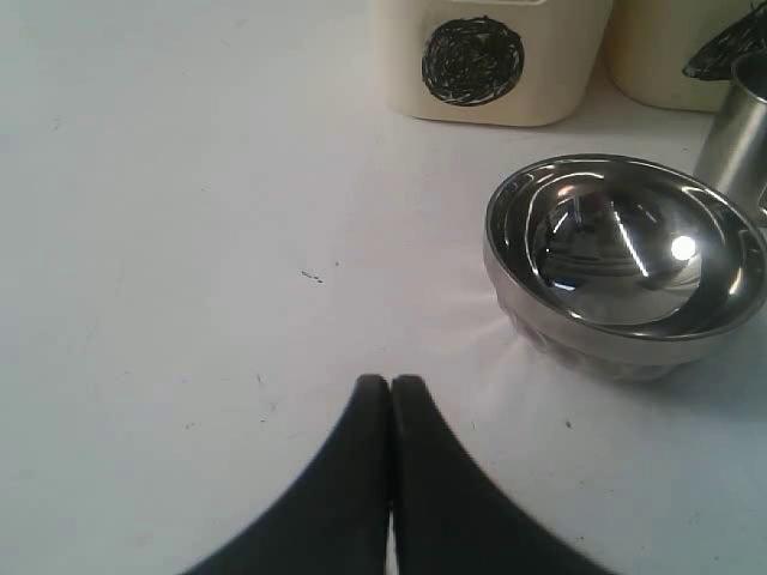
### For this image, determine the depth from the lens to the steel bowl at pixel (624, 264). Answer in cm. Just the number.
27.5

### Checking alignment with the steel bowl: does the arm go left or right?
right

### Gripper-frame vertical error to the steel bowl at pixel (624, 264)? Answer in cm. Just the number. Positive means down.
2.6

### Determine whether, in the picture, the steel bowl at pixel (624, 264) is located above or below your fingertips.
above

